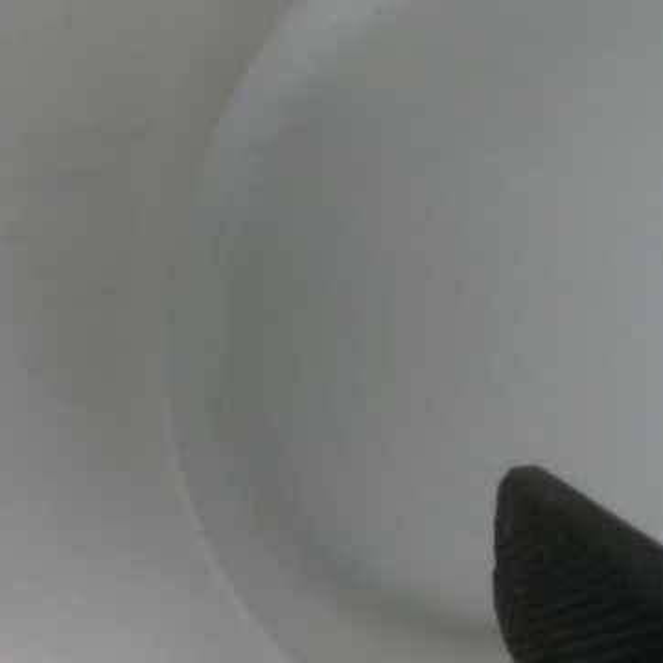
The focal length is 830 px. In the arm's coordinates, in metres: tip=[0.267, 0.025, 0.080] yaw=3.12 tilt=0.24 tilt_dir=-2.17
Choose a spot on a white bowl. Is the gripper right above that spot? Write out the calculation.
White bowl: at (496, 266)
Spot straight below the gripper: (210, 431)
Gap right in the image ~ 0.062 m
Gap up in the image ~ 0.030 m
Image right, in the arm's axes = (cos(yaw), sin(yaw)) = (cos(3.12), sin(3.12)) = (-1.000, 0.022)
Image up, in the arm's axes = (-sin(yaw), cos(yaw)) = (-0.022, -1.000)
Move = gap right * image right + gap up * image up = 0.062 * (-1.000, 0.022) + 0.030 * (-0.022, -1.000) = (-0.063, -0.029) m
New position = tip + move = (0.267, 0.025) + (-0.063, -0.029) = (0.204, -0.004) m
Distance to move = sqrt((-0.063)**2 + (-0.029)**2) = 0.069 m
Lined up (within 0.02 m)? 0.069 >= 0.02, so no
